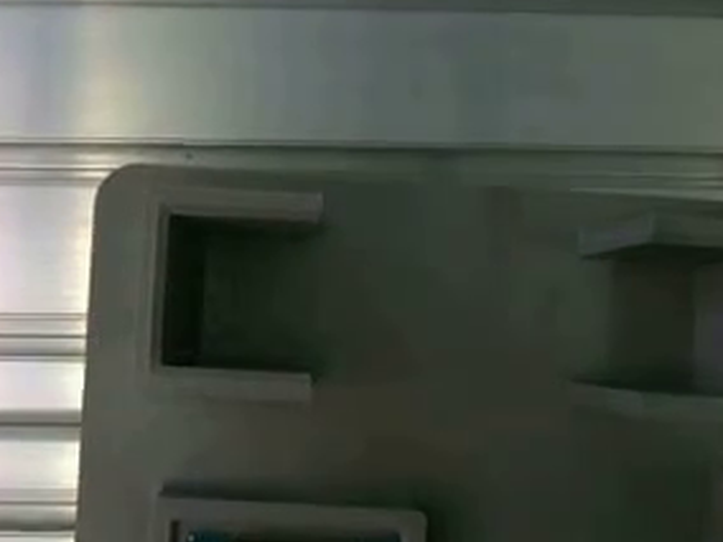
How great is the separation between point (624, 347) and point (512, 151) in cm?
5.1

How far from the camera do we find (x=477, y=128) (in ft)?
0.772

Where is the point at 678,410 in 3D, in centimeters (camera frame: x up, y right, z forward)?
(-2.7, 5.9, 19.6)

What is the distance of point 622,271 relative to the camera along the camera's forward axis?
23.0 cm

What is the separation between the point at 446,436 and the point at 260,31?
100mm

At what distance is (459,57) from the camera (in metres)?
0.235

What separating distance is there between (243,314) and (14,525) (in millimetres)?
71

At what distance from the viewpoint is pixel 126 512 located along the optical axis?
0.216 m

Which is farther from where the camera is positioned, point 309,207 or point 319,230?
point 319,230

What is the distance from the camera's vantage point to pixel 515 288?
8.96 inches

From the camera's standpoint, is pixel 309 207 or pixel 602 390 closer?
pixel 309 207

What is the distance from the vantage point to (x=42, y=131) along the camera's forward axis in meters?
0.224

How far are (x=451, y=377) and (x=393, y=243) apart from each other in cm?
3.2

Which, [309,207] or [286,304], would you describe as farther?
[286,304]

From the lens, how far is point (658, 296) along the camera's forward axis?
23.0 cm

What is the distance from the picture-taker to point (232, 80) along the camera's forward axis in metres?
0.229

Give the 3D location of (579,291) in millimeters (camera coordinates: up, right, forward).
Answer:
(-5, 48, 229)

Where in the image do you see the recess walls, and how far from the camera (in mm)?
(327, 522), 210 mm
